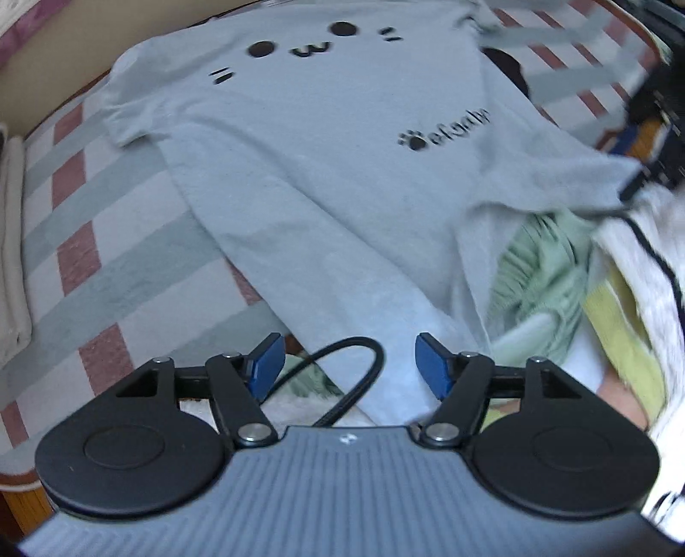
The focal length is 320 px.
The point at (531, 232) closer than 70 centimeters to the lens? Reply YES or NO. YES
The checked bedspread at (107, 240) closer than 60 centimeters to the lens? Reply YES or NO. YES
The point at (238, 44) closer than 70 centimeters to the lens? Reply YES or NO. YES
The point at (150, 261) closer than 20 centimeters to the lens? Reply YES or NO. NO
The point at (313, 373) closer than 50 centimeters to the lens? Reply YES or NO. YES
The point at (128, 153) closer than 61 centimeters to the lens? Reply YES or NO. YES
